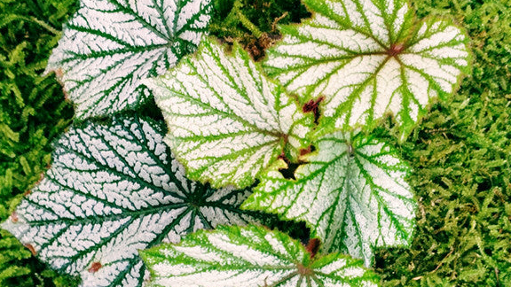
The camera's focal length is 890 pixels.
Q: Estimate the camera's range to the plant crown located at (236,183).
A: About 39.0cm.
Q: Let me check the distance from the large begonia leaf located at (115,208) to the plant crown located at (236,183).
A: Best guess: 6.2cm.
